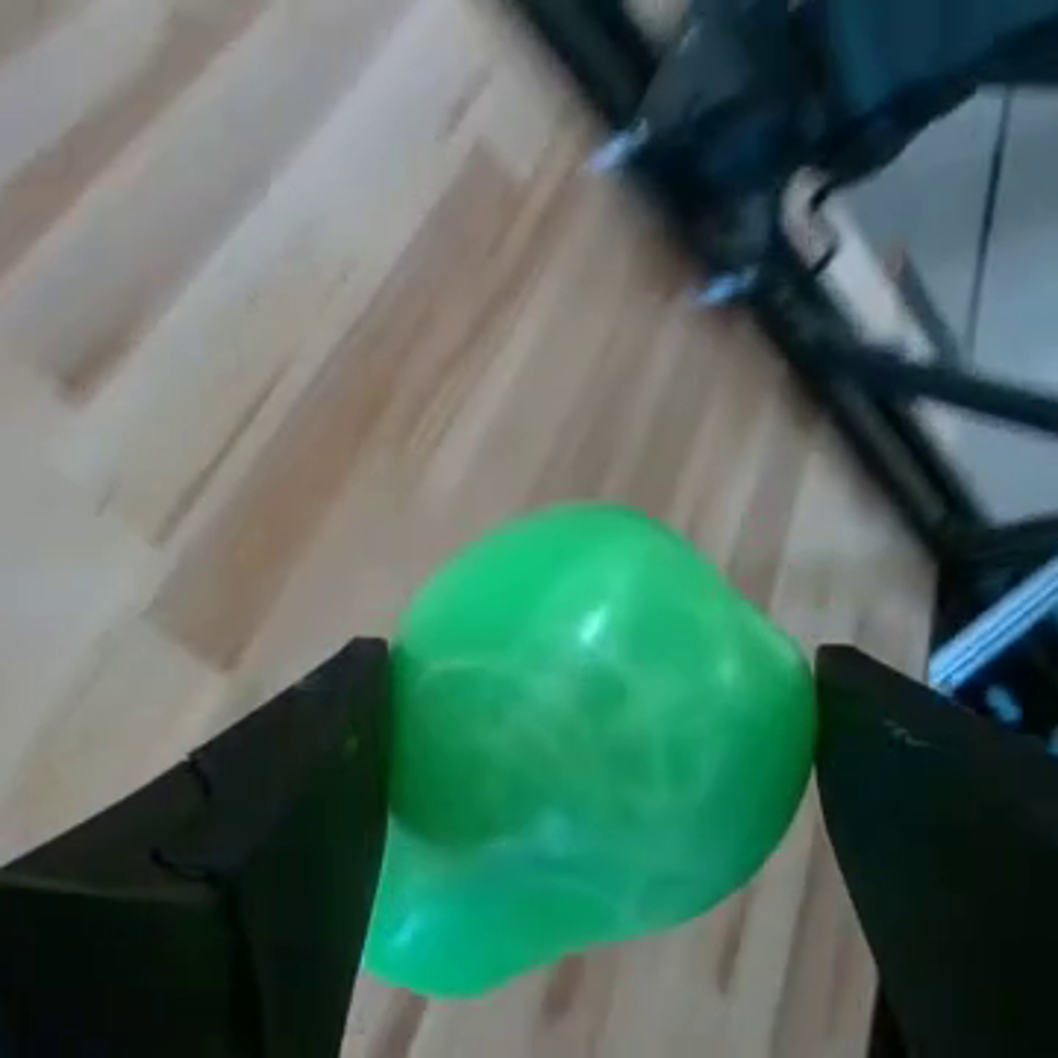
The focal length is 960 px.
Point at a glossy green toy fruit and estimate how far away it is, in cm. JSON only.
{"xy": [606, 715], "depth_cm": 9.2}
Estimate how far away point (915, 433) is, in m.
0.71
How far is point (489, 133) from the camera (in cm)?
47.0
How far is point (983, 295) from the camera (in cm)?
335.5
